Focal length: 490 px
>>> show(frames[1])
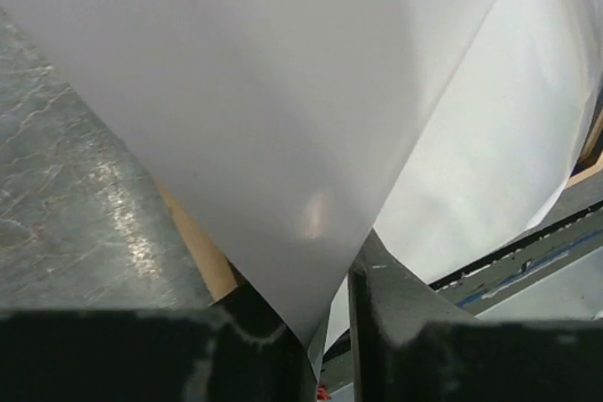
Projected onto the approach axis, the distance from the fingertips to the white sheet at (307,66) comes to 8.8 centimeters.
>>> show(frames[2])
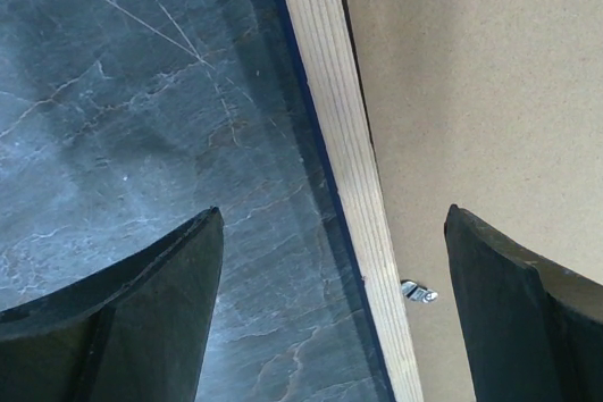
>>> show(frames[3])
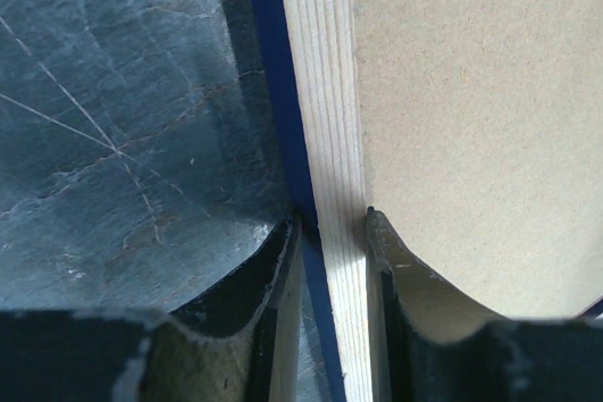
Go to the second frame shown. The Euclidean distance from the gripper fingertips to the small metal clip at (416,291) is 9.0 centimeters.
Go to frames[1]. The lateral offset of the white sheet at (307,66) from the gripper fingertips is 1.3 centimeters left.
